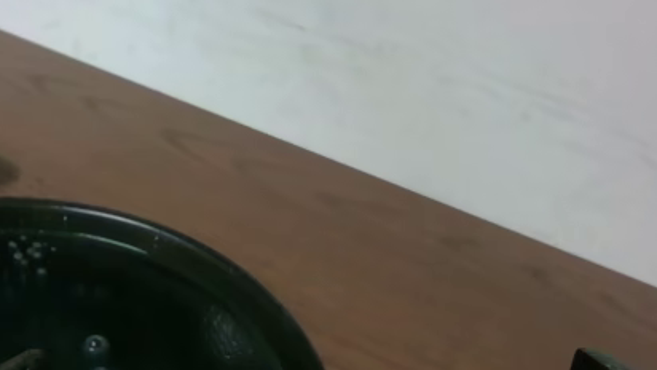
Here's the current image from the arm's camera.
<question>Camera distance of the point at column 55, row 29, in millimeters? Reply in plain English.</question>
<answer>The point at column 55, row 29 is at a depth of 715 millimeters.</answer>
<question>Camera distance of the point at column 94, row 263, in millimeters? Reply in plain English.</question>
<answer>The point at column 94, row 263 is at a depth of 355 millimeters.</answer>
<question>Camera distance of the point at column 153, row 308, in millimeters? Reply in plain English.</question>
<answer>The point at column 153, row 308 is at a depth of 335 millimeters.</answer>
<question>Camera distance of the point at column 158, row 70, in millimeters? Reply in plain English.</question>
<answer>The point at column 158, row 70 is at a depth of 687 millimeters.</answer>
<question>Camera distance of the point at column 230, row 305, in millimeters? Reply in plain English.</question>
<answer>The point at column 230, row 305 is at a depth of 349 millimeters.</answer>
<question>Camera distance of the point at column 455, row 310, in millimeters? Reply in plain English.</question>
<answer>The point at column 455, row 310 is at a depth of 445 millimeters.</answer>
